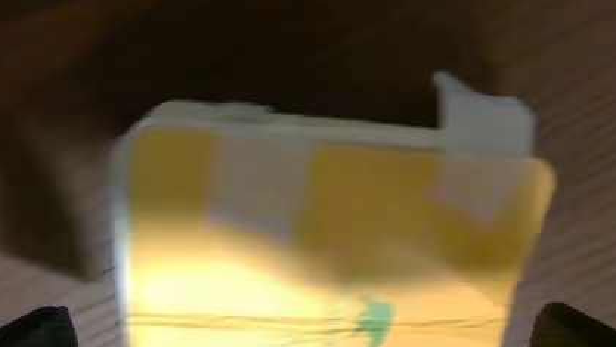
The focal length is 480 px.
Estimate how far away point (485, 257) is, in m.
0.094
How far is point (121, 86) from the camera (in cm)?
9.8
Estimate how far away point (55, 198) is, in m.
0.105
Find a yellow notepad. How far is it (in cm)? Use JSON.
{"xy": [312, 321], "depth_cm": 9.7}
